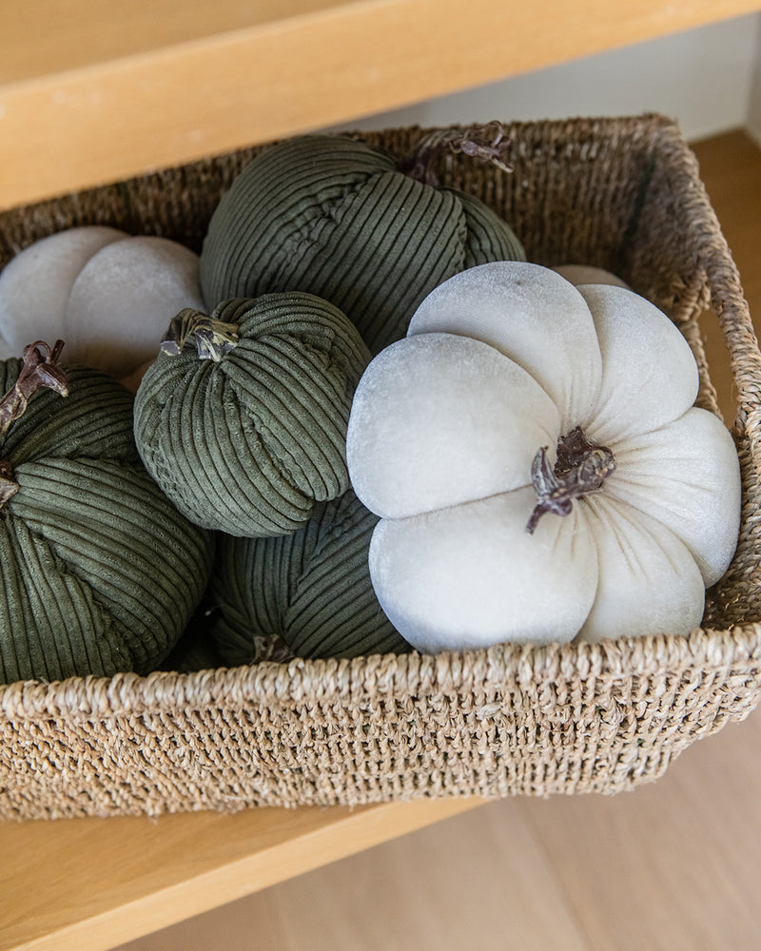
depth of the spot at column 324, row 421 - 24.4in
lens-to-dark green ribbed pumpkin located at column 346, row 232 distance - 26.5in
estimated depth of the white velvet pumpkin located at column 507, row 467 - 23.0in
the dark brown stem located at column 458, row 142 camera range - 27.3in
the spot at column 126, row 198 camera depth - 31.3in
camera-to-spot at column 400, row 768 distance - 25.6in
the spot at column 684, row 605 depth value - 23.9in
